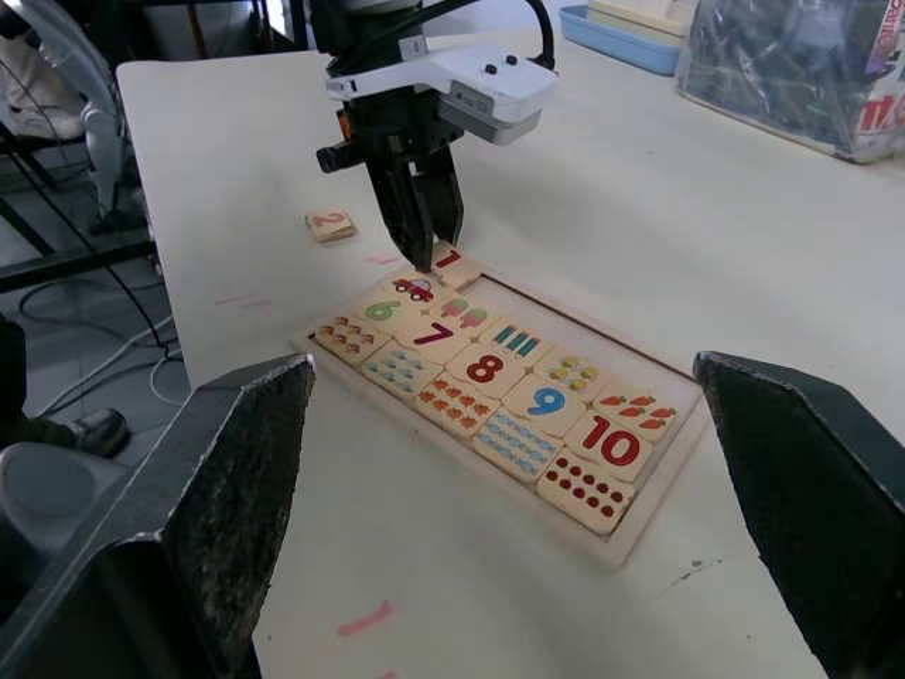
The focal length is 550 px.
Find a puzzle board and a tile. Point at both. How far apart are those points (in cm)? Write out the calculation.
Puzzle board: pixel (580, 423), depth ≈ 25.9 cm
Tile: pixel (576, 484), depth ≈ 23.4 cm
Difference in the image plane ≈ 2.3 cm
Depth difference = 25.9 − 23.4 = 2.5 cm
Distance = √(difference in the image plane² + depth difference²) = √(2.3² + 2.5²) = 3.4 cm
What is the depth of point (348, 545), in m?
0.213
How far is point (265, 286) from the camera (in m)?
0.338
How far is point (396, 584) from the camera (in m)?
0.202
